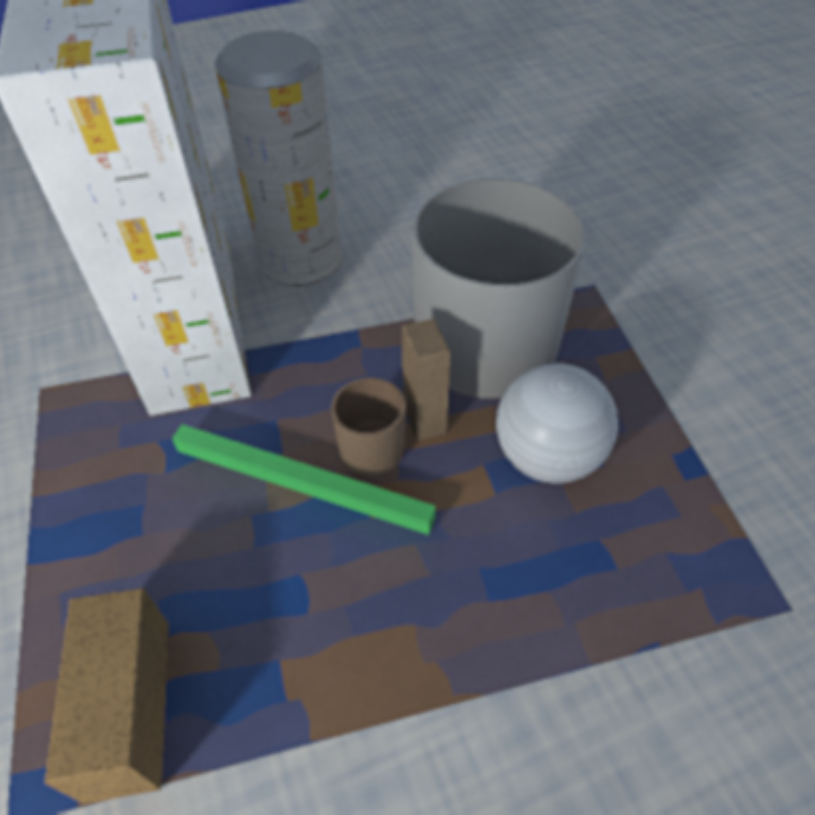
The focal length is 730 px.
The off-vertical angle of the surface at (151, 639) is 0°.
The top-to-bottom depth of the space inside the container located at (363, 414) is 30 mm.
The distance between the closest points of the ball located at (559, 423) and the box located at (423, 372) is 25 mm.
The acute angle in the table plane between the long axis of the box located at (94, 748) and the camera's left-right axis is 81°.
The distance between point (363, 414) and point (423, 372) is 53 mm.
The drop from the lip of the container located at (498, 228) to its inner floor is 76 mm.
